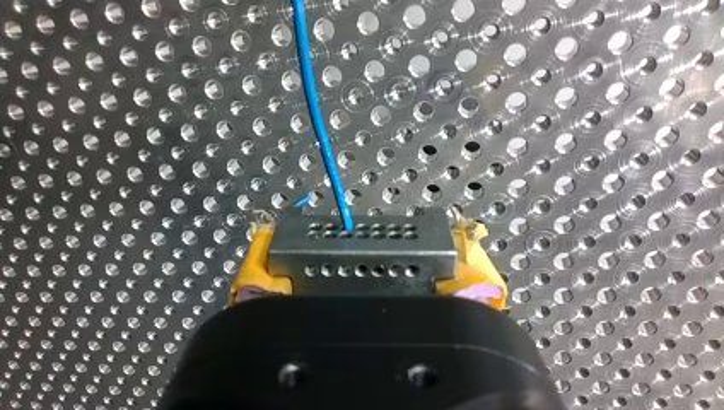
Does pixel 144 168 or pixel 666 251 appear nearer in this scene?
pixel 666 251

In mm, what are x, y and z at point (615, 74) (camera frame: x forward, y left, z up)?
(210, -104, 56)

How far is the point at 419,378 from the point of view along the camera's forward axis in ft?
0.248

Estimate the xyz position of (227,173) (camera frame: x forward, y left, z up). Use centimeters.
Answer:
(26.9, 7.0, 2.0)

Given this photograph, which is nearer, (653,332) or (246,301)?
(246,301)

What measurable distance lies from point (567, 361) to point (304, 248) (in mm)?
217

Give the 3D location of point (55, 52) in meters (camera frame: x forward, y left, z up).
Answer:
(0.259, 0.154, 0.080)

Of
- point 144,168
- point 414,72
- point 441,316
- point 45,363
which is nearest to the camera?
point 441,316

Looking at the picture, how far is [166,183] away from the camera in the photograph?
28.0cm

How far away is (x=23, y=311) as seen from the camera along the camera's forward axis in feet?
1.158

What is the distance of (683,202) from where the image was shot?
0.227 meters

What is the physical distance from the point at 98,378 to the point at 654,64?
39.3 cm

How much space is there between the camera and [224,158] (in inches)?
10.46

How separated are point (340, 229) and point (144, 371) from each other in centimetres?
29.1

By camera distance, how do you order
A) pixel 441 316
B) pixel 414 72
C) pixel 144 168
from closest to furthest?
pixel 441 316 < pixel 414 72 < pixel 144 168

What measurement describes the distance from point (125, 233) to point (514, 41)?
0.237 metres

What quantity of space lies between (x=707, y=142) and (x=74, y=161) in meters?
0.313

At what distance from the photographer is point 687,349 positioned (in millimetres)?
259

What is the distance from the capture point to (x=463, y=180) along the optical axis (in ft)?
0.799

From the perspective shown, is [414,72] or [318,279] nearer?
[318,279]

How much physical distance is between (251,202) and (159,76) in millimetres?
78

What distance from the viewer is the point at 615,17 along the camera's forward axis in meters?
0.201

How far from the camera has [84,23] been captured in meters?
0.249
